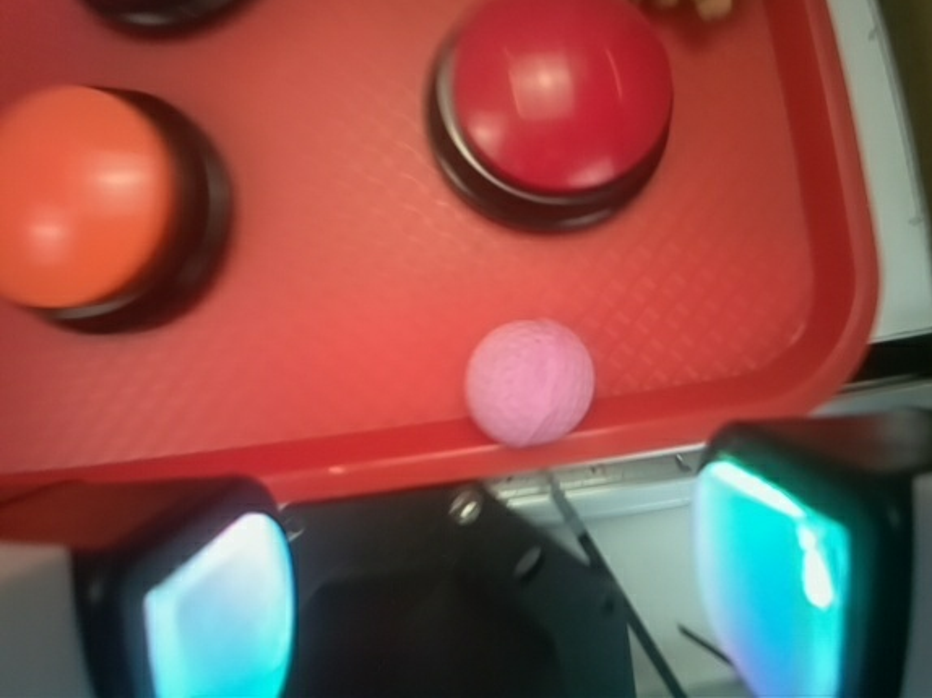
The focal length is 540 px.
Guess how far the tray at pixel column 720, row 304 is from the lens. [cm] It's roughly 20.3 centimeters from the lens.
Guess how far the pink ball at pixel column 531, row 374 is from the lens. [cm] It's roughly 16.0 centimeters from the lens.
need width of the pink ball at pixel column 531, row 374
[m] Best guess: 0.040 meters.
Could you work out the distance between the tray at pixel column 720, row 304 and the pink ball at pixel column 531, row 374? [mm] They're about 89 millimeters apart.
